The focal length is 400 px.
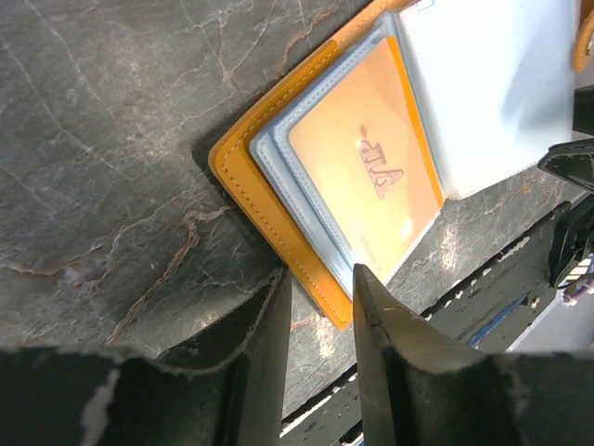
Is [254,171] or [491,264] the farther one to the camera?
[491,264]

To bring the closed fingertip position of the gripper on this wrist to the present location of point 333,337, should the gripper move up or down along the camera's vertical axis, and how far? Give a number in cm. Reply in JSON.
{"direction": "down", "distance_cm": 3.4}

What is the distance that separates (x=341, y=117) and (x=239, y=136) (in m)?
0.035

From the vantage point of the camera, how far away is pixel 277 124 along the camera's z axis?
118 millimetres

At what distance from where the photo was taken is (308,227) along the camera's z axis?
13.9 cm

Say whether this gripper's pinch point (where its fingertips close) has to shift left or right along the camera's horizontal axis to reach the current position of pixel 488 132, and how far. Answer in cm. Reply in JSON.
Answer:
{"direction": "right", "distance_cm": 7.0}

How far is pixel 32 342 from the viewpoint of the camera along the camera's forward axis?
0.352ft

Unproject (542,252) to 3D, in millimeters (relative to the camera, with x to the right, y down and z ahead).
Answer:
(211, 25, 328)

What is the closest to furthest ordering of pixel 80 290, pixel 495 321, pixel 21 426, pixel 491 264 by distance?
pixel 21 426 → pixel 80 290 → pixel 491 264 → pixel 495 321

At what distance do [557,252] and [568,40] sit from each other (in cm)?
25.0

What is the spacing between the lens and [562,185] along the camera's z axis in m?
0.310

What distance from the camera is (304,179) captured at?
130 mm

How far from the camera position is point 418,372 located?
0.045 metres

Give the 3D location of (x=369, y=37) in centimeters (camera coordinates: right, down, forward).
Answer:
(2.4, -6.1, 13.1)

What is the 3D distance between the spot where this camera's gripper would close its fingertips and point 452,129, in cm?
7.8

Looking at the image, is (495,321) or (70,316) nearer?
(70,316)

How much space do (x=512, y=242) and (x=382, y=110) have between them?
0.671 feet

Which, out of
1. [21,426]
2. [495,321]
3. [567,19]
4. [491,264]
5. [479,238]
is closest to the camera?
[21,426]

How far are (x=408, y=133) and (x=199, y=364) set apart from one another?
0.119 metres

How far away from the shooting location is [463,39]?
14.1 centimetres

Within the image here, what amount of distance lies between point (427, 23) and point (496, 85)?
3.7 cm

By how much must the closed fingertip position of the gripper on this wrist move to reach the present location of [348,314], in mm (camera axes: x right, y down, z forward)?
(13, 20, 21)

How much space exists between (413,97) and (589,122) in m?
0.086

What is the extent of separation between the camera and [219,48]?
110 mm

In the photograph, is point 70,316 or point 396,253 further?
point 396,253

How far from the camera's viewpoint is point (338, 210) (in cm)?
14.3

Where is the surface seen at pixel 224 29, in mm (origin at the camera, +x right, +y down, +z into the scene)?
(-19, -52, 110)
